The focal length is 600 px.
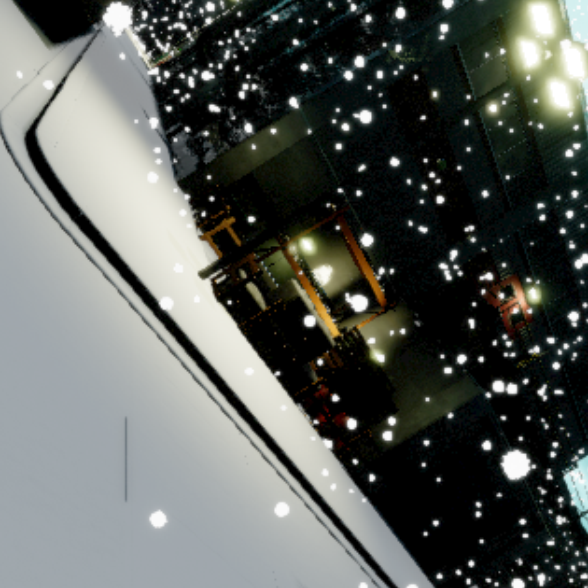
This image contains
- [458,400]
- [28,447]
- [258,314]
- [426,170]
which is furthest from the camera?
[426,170]

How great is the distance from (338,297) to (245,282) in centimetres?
1062

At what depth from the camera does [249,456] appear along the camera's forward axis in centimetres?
995

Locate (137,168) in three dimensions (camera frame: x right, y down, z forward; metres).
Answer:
(-3.71, -2.96, 15.39)

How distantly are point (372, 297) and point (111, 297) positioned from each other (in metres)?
17.4

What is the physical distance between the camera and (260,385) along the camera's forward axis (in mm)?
13228

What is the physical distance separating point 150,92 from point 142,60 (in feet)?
47.7

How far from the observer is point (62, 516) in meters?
4.40

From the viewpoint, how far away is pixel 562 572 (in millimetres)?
67056

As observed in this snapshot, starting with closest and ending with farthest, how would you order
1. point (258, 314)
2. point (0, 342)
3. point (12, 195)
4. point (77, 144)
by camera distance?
1. point (0, 342)
2. point (12, 195)
3. point (77, 144)
4. point (258, 314)

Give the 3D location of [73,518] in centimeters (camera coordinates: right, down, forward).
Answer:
(-163, 169, 451)

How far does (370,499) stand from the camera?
1891cm

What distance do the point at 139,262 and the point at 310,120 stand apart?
42.9 feet

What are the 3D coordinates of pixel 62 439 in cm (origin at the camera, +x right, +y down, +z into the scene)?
(-189, 122, 506)

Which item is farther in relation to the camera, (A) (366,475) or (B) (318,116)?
(B) (318,116)

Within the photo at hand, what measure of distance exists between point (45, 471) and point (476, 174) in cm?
2214

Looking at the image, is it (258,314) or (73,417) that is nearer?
(73,417)

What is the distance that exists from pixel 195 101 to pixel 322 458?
2291cm

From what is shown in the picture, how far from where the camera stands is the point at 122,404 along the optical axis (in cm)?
660

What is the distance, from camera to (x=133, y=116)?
21191 millimetres

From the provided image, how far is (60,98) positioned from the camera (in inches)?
467

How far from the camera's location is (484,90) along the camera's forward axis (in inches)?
889

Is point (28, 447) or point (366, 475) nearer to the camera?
point (28, 447)
